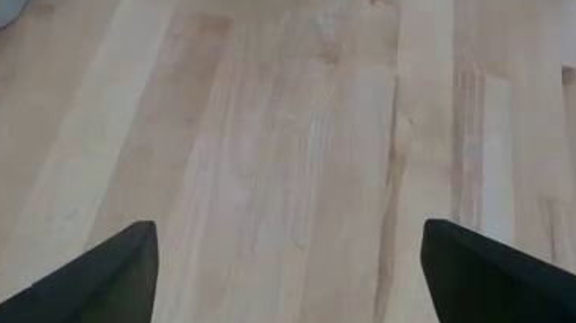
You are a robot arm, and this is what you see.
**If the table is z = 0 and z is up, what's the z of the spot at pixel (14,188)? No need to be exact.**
Its height is 0 mm.

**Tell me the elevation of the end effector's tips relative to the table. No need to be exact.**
I'd estimate 214 mm.

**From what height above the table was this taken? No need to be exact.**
It's 318 mm up.

